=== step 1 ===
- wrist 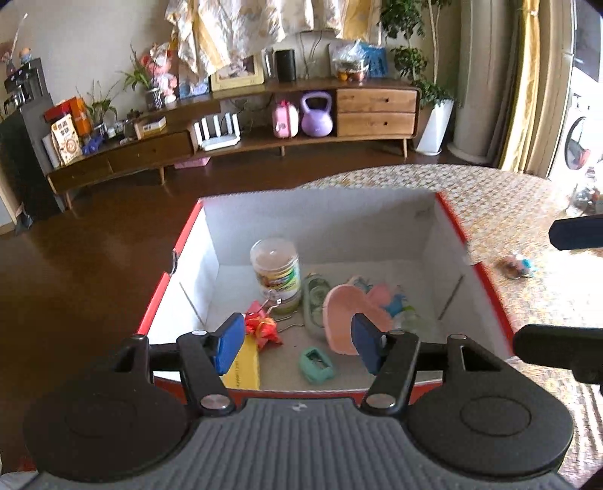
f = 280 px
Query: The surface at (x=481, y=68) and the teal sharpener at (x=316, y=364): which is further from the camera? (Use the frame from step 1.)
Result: the surface at (x=481, y=68)
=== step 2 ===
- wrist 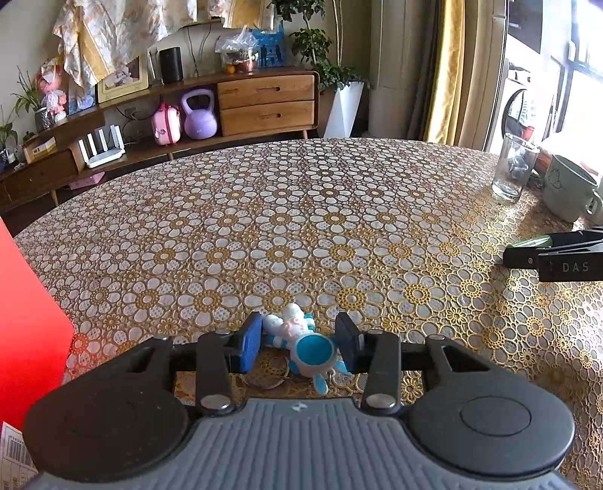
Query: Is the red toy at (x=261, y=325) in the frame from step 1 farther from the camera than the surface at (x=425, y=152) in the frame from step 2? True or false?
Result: false
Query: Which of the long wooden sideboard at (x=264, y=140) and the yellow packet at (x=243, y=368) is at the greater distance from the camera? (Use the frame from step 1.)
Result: the long wooden sideboard
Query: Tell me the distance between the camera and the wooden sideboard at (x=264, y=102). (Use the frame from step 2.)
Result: 1.29 metres
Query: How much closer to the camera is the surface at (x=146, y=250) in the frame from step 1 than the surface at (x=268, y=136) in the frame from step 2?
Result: 0.40 metres
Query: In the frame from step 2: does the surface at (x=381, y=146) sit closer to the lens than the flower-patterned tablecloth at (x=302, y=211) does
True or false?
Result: false
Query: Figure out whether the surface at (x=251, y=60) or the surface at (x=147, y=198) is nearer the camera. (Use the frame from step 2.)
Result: the surface at (x=147, y=198)
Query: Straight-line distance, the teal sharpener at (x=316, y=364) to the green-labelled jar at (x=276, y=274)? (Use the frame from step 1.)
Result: 0.09 metres
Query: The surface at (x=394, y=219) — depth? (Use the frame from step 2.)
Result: 0.26 metres
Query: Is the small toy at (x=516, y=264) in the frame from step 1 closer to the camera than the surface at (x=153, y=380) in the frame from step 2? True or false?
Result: false
